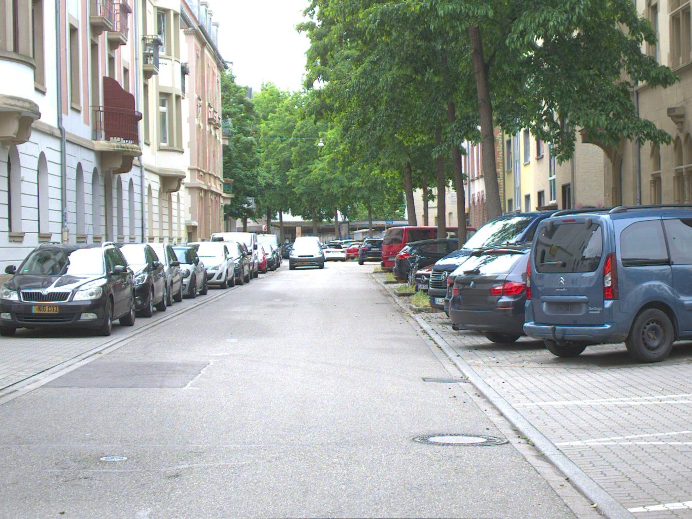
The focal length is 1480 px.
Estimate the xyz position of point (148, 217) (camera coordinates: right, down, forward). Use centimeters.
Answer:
(-667, -140, 5027)

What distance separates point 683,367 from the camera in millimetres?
17103

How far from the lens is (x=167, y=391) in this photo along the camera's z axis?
15950mm

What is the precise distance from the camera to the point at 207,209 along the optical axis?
72.7m

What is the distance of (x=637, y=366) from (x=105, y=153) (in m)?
26.5

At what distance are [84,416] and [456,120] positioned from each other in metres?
29.0

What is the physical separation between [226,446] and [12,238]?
19.7 metres

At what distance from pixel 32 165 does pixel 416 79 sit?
1529cm

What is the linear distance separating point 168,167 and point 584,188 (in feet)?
54.3

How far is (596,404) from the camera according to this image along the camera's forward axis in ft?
46.3

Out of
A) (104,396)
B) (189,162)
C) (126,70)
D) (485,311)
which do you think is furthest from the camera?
(189,162)

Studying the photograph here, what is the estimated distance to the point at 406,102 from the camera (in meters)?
42.9

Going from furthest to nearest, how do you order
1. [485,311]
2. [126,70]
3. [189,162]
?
[189,162]
[126,70]
[485,311]

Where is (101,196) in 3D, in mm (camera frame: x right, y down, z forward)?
(-6729, -1722, 40973)

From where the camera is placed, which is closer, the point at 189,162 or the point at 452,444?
the point at 452,444

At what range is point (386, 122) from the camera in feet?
142

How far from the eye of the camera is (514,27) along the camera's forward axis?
32.3 metres

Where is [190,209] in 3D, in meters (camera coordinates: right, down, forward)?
(-6.79, -2.15, 64.64)

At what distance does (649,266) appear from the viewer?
1711cm

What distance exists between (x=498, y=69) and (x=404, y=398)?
1876 cm

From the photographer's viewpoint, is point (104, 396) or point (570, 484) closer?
point (570, 484)

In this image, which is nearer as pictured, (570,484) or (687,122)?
(570,484)

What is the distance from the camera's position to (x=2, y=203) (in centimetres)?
2929
